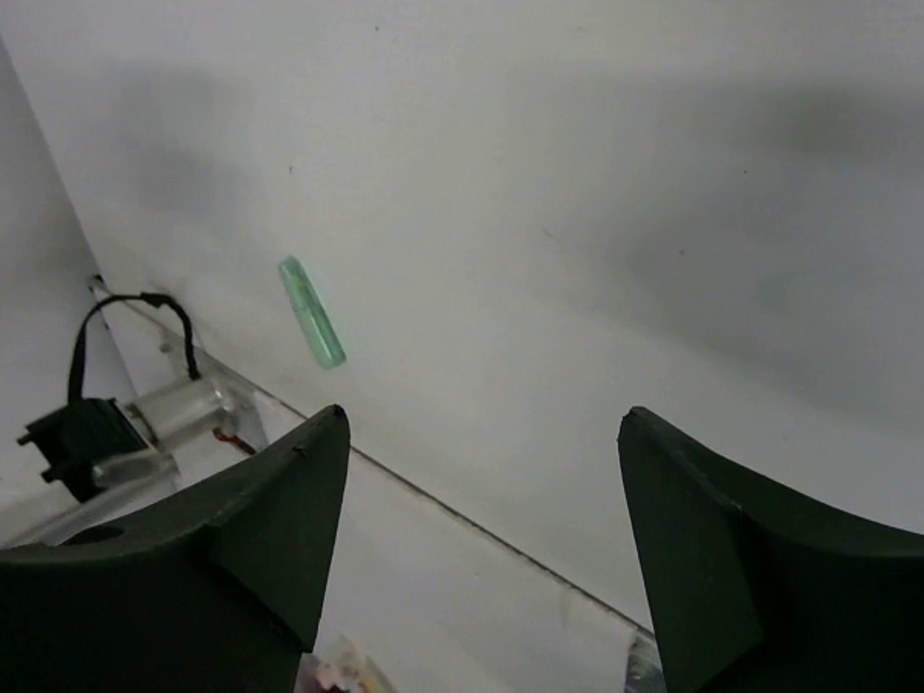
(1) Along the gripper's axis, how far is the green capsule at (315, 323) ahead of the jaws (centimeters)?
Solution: 20.9
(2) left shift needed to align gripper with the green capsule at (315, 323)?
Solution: yes
